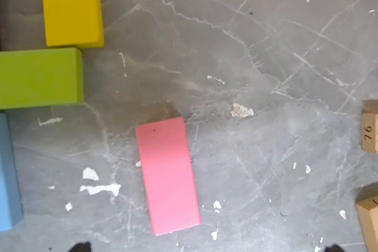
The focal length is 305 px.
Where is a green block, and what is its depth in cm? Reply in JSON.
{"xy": [22, 78], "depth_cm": 17.1}
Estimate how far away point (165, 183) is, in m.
0.176
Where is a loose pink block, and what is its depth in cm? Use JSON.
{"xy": [168, 174], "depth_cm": 17.6}
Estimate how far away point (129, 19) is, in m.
0.193
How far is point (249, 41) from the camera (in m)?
0.201
